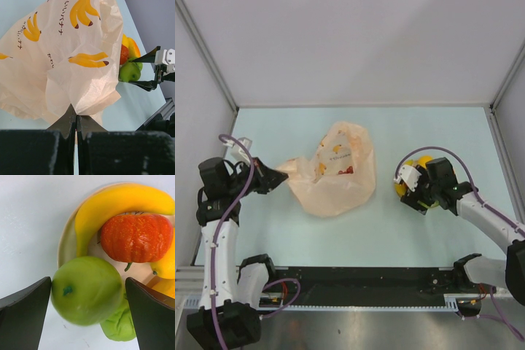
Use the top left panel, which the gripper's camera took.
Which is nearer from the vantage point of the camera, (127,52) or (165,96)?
(127,52)

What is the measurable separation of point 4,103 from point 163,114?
75.0 cm

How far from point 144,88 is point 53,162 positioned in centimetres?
52.0

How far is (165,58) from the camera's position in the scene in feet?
1.295

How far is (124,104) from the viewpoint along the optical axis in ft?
1.901

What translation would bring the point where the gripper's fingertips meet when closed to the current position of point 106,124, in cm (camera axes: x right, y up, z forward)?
(7.8, -10.9, 34.1)

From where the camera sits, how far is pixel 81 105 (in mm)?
103

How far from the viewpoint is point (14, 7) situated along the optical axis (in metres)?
0.380

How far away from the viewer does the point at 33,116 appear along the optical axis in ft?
1.075

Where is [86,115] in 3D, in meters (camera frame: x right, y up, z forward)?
(-0.001, -0.021, 0.108)

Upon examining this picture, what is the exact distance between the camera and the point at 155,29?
848 mm

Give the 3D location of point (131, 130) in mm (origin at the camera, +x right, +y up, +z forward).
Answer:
(171, -168, 568)

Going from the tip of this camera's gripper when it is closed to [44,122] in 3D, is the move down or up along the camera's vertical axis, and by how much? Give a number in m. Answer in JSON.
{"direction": "down", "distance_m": 0.069}

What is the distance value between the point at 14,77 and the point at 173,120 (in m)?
0.594

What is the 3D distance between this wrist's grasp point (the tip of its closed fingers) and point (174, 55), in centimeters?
36.6

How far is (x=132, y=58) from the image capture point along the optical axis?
0.597m

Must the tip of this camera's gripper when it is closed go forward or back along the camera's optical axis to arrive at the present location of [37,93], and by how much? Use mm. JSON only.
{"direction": "forward", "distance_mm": 131}

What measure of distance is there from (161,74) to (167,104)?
1.590ft

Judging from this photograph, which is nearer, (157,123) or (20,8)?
(20,8)

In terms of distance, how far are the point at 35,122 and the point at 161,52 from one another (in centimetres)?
38.5

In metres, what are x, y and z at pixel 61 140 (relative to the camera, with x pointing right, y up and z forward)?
(-0.008, -0.016, 0.041)

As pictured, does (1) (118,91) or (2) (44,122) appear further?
(1) (118,91)

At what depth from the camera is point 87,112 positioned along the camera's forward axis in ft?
0.350

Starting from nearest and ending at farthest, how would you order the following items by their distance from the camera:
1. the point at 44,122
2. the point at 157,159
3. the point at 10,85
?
the point at 157,159 < the point at 10,85 < the point at 44,122

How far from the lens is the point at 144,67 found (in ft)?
2.534

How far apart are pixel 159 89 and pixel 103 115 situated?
485 millimetres

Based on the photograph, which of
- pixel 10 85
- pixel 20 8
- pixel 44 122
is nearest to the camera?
pixel 10 85
